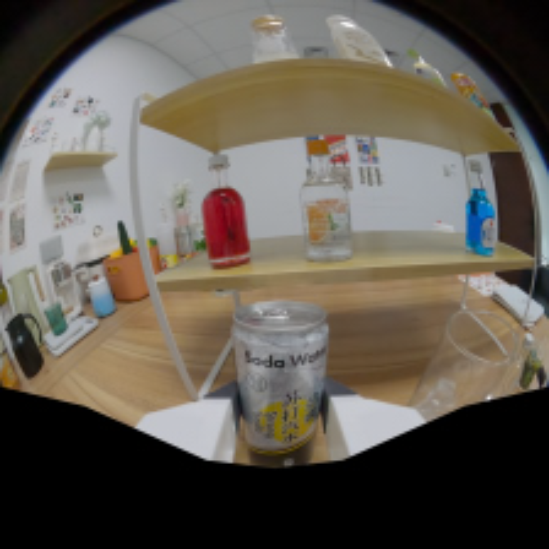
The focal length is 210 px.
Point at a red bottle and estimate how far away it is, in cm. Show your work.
Pixel: (226, 226)
Edge pixels: (201, 214), (243, 208)
Size in pixels = sqrt((243 - 201)^2 + (214 - 208)^2) = 42 px
Real size: about 3.5 cm
Depth = focal length * real size / size in pixels = 210 * 3.5 / 42 = 17.5 cm
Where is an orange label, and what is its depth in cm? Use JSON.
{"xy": [327, 219], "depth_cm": 14.7}
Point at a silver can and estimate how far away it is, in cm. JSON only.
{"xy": [280, 373], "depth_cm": 8.9}
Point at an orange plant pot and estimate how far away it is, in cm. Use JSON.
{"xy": [126, 273], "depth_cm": 52.9}
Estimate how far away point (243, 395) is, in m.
0.10
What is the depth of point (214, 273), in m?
0.17
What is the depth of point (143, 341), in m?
0.35
